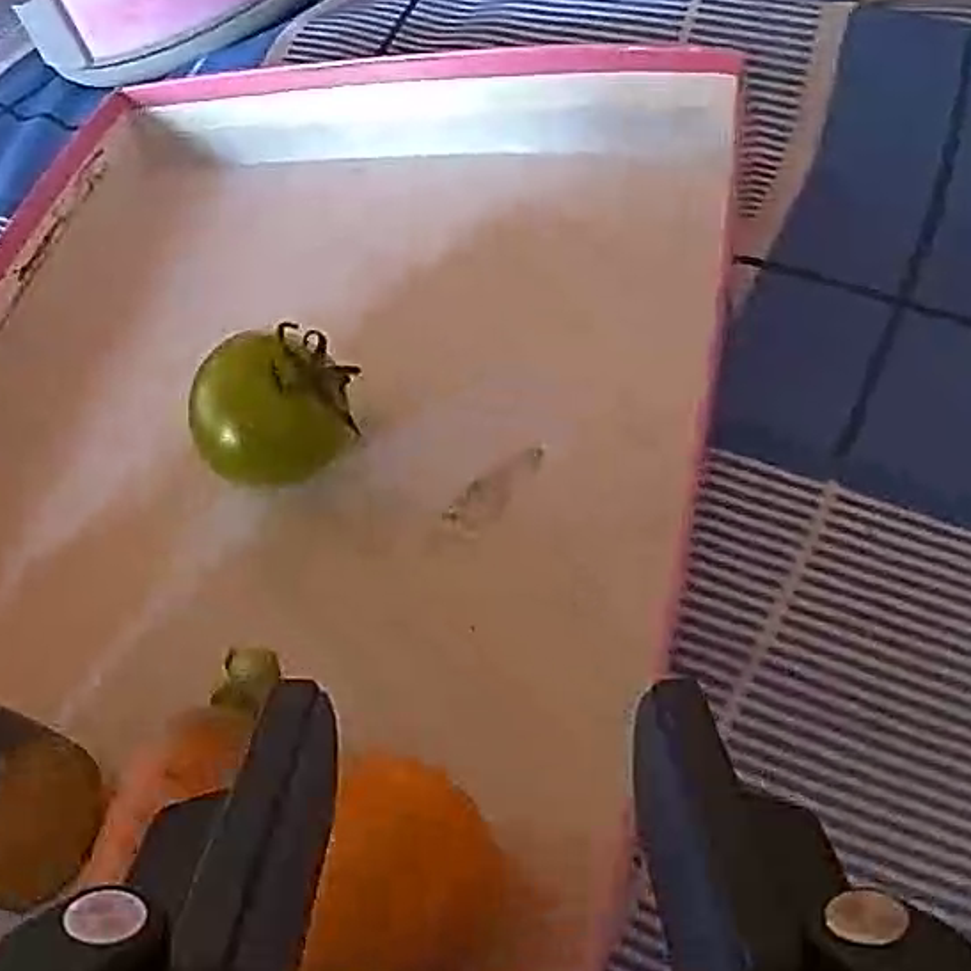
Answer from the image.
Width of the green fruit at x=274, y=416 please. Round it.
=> I'd estimate 3cm.
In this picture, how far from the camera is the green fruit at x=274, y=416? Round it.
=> About 21cm.
